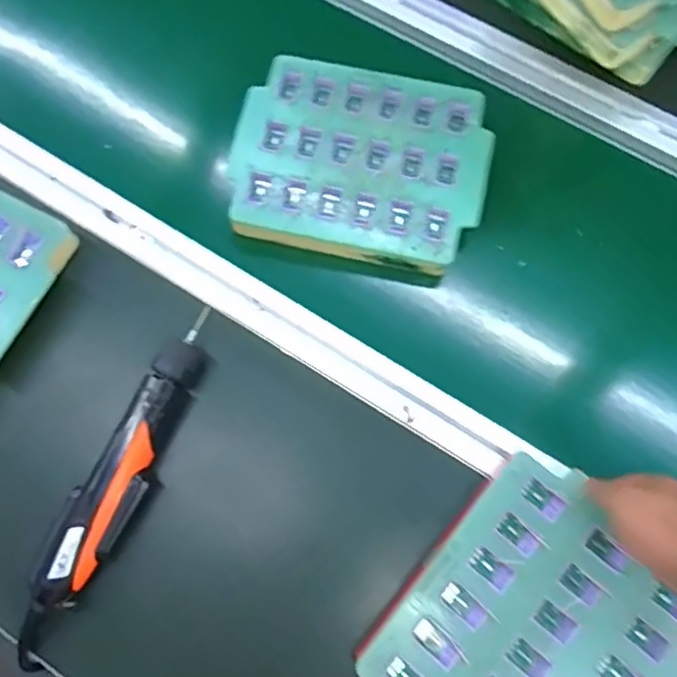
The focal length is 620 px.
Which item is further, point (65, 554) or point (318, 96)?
point (318, 96)

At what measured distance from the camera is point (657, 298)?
4.426ft

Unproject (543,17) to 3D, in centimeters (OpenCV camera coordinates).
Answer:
(19.6, -30.8, 59.1)

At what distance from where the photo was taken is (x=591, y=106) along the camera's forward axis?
2.003ft

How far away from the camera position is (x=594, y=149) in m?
1.315

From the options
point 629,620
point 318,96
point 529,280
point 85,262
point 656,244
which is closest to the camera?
point 629,620

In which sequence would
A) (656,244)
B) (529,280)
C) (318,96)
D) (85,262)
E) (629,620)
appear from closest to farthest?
(629,620)
(85,262)
(318,96)
(656,244)
(529,280)

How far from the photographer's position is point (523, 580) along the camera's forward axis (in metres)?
0.446

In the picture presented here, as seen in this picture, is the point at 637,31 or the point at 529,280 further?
the point at 529,280

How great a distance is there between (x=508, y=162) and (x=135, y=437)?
1.173 meters

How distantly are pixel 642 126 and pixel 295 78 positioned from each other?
1.100 feet

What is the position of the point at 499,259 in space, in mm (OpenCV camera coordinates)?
(400, -196, 1534)

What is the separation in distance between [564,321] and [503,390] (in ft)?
0.859

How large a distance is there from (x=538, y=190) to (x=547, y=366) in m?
0.446

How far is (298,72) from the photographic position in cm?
58.5

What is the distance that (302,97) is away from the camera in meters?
0.591

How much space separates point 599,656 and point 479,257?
1.210 metres

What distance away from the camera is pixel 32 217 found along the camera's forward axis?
0.538 meters

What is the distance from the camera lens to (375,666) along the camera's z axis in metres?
0.429

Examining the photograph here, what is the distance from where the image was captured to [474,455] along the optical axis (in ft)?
1.662

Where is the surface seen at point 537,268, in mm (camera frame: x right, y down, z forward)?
(481, -169, 1493)

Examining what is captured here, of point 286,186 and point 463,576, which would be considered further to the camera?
point 286,186

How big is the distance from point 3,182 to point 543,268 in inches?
48.26
